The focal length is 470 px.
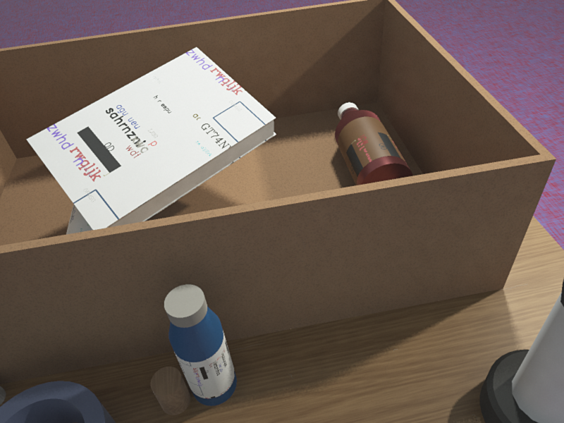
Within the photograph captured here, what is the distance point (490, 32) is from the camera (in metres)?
2.58

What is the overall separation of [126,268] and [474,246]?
12.19 inches

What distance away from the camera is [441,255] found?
17.10 inches

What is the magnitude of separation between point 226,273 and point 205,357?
71mm

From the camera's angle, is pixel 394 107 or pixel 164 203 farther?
pixel 394 107

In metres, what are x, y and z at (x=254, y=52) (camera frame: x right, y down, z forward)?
(-0.041, -0.232, 0.679)

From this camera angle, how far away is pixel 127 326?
0.43m

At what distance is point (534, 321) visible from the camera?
46.0cm

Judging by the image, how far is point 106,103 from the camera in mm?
556

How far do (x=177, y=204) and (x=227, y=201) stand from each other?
2.65 inches

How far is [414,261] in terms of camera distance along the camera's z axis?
434 millimetres

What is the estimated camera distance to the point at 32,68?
0.64m

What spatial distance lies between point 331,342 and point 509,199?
0.690 feet

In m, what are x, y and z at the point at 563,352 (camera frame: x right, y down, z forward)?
(0.183, 0.092, 0.302)

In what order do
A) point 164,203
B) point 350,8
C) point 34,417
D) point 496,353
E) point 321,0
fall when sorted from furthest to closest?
1. point 321,0
2. point 350,8
3. point 164,203
4. point 496,353
5. point 34,417

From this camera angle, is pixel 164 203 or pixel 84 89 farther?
pixel 84 89

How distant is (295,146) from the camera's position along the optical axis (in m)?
0.70
